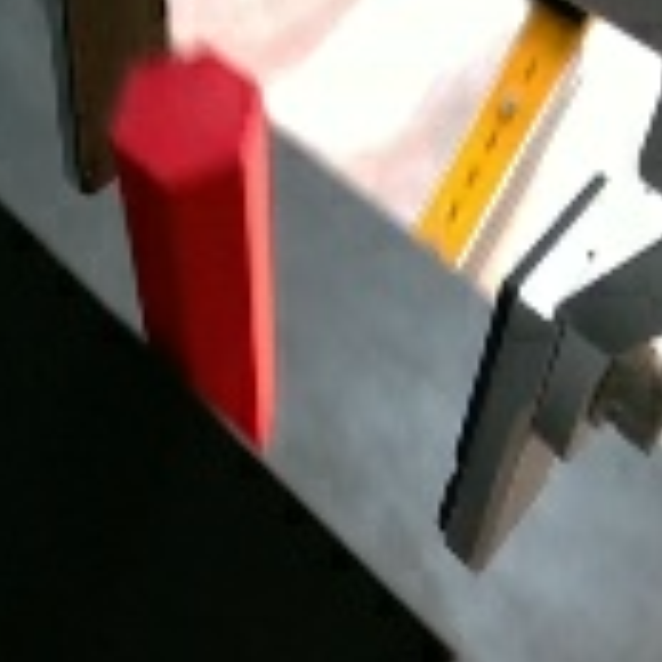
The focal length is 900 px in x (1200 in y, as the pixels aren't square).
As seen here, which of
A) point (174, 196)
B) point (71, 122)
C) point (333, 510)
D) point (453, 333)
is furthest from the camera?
point (453, 333)

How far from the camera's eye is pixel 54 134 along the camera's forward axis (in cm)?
50.6

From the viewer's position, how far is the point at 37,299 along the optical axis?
152 mm

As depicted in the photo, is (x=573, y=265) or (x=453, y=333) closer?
(x=573, y=265)

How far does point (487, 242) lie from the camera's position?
1.925 ft

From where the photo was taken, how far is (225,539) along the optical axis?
135mm

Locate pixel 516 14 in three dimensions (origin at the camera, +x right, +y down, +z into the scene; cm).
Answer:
(11.9, -15.4, 62.9)

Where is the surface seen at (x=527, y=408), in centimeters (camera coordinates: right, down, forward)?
(2.3, 0.7, 10.9)

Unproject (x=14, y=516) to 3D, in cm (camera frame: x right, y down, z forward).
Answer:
(-5.4, 2.3, 14.6)

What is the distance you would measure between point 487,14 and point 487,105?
0.245ft

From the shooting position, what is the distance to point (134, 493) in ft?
0.462

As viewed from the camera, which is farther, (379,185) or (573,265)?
(379,185)

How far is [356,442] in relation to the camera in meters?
0.420

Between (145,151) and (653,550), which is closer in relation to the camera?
(145,151)

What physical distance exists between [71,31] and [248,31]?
0.510 meters

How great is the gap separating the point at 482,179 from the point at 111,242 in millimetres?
236

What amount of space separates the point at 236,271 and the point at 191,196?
0.55 inches

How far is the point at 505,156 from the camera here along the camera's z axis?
57.4 cm

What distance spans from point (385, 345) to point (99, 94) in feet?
1.062

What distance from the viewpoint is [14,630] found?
14.2 cm

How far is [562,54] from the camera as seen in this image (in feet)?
1.876

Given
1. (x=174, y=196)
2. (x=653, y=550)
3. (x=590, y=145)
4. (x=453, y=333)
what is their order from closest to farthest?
(x=174, y=196) → (x=653, y=550) → (x=453, y=333) → (x=590, y=145)

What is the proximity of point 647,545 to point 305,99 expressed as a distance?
328 mm
